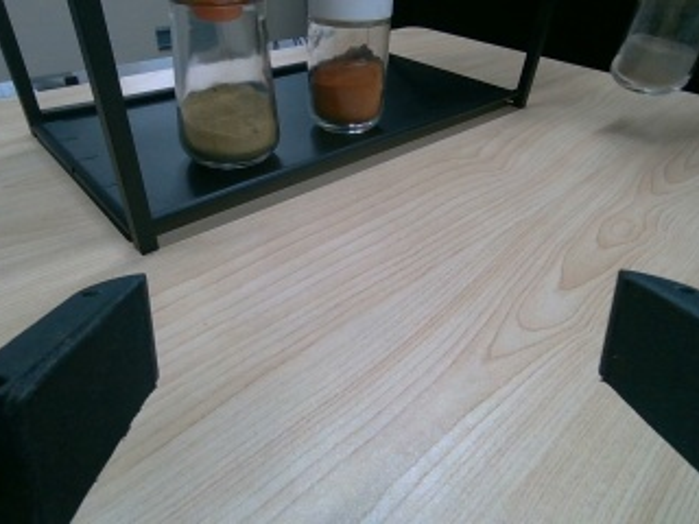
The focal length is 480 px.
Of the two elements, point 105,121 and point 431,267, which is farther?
point 431,267

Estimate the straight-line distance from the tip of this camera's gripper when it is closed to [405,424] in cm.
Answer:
8.6

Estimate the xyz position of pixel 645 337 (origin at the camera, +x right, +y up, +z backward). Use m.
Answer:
(0.055, -0.014, -0.090)

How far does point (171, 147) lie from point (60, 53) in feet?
4.426

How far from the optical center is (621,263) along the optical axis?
0.904 feet

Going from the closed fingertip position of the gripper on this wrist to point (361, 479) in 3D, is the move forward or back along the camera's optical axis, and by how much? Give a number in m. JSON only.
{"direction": "forward", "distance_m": 0.047}

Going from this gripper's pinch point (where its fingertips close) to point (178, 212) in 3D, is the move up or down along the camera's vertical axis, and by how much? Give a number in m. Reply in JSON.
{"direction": "up", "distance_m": 0.035}

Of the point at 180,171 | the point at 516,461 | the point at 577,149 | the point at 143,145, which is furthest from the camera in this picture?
the point at 577,149

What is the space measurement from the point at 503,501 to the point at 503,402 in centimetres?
4.1

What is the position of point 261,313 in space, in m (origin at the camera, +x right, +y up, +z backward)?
(-0.042, -0.024, -0.221)

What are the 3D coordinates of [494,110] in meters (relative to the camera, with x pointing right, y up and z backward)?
(0.142, 0.149, -0.472)

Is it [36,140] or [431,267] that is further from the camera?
[36,140]

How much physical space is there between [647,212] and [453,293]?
0.176 m

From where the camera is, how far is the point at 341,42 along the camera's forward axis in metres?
0.335

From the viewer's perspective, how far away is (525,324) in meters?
0.229

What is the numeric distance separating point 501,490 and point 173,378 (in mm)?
128

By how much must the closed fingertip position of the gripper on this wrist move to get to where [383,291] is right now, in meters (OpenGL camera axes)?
(0.012, -0.007, -0.126)

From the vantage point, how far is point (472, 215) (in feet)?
1.005

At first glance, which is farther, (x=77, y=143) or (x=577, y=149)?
(x=577, y=149)

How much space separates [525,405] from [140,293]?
0.526 feet

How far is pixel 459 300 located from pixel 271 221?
119 mm

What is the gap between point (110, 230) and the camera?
0.870 ft

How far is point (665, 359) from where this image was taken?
0.086 m

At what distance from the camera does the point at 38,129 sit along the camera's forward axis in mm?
331

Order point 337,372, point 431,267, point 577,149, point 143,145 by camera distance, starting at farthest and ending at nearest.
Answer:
point 577,149
point 143,145
point 431,267
point 337,372

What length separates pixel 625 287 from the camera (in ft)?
0.307

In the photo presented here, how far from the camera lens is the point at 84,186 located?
288 mm
